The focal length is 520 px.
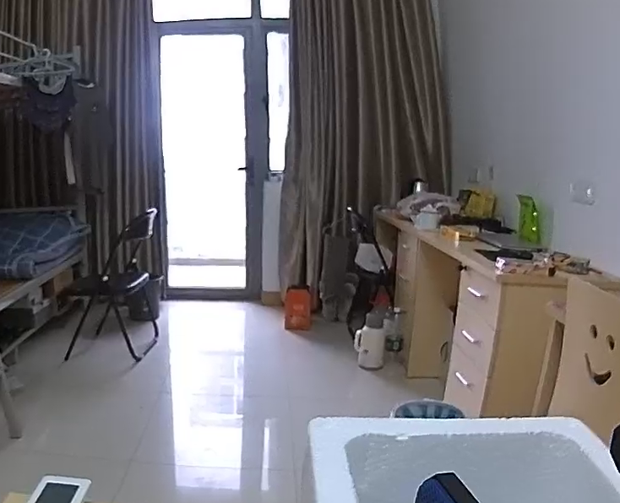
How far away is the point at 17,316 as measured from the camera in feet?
8.331

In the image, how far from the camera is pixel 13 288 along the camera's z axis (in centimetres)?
227.4

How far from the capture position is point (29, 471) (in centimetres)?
146.8

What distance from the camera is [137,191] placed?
3404 millimetres

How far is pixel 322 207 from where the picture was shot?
11.290 feet

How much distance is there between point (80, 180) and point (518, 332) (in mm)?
2624

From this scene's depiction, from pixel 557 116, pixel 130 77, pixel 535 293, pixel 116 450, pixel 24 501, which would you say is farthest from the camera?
pixel 130 77

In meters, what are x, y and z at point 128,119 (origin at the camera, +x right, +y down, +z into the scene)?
(-1.186, -0.927, 3.312)

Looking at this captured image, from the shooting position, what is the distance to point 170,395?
7.168ft

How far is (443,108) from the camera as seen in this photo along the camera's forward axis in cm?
346.1

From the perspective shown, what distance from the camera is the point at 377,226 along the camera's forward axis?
11.081ft

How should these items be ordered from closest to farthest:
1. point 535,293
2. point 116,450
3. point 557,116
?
1. point 535,293
2. point 116,450
3. point 557,116

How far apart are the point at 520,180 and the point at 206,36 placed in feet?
7.601

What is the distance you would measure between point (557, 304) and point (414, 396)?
4.080ft

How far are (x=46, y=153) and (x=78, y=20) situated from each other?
3.269 ft

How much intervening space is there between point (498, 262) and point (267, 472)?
105.9 cm

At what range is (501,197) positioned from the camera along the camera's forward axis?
8.966 ft

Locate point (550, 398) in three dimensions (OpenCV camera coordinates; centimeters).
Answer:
(63.5, 34.6, 120.3)

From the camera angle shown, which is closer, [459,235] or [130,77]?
[459,235]

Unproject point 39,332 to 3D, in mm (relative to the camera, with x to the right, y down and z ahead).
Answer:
(-1612, 468, 2789)

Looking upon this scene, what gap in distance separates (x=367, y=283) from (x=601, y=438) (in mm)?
2154

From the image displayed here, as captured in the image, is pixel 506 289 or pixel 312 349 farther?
pixel 312 349
